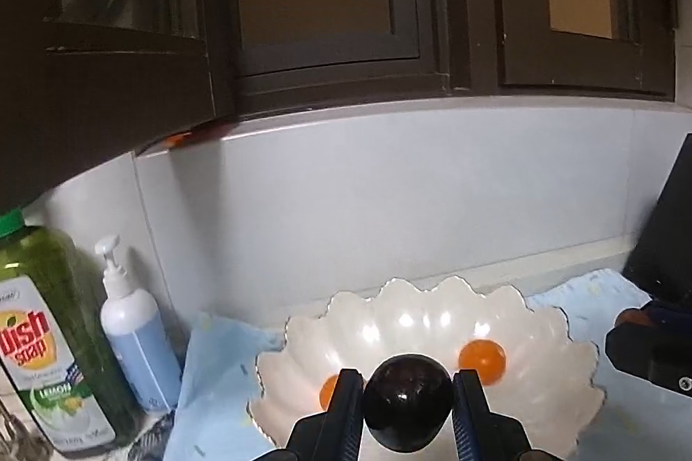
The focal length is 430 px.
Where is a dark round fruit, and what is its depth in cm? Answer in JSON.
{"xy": [410, 394], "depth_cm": 11.1}
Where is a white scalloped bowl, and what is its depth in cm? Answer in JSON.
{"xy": [545, 388], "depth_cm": 35.9}
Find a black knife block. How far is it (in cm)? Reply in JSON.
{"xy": [684, 259], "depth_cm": 44.1}
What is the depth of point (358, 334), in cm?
43.6
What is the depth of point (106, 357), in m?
0.317
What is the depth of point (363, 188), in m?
0.420
